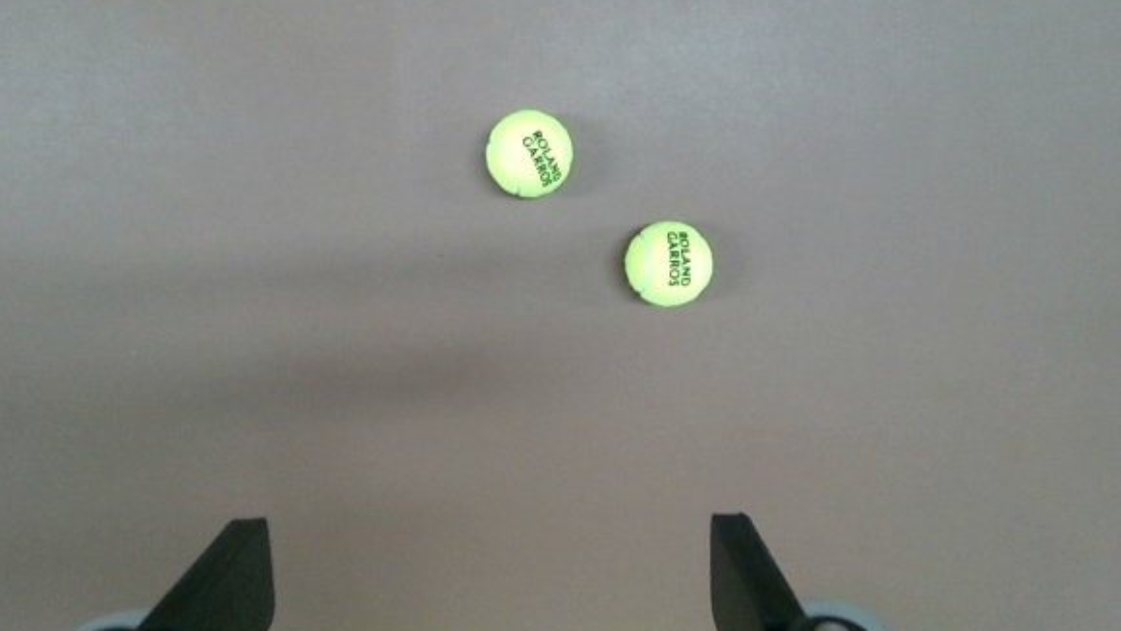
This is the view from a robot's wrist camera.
what depth is the tennis ball at (529, 153) at
Write numbers in words.

Twenty-two inches.

Is the width of the tennis ball at (529, 153) above 1.7 inches?

Yes.

